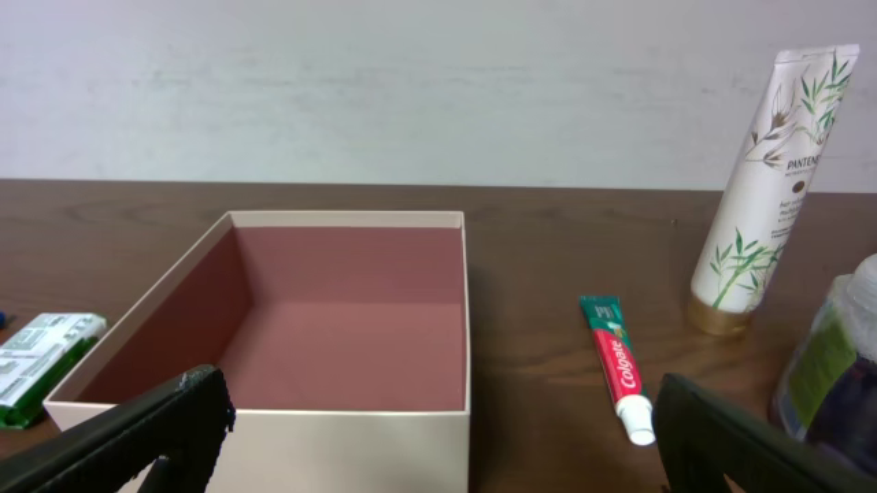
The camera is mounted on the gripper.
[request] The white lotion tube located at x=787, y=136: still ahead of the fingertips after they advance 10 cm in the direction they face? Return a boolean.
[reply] True
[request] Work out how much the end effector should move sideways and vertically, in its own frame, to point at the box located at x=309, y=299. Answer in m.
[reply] Left by 0.114 m, then down by 0.138 m.
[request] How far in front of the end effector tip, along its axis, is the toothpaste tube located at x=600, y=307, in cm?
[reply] 24.5 cm.
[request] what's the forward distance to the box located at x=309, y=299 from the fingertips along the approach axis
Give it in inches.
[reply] 10.5 in.
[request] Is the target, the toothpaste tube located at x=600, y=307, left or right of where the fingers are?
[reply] Right.
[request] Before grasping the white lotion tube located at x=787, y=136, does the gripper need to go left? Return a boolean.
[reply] False
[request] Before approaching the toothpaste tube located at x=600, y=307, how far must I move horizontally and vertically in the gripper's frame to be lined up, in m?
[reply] Right by 0.138 m, then down by 0.131 m.
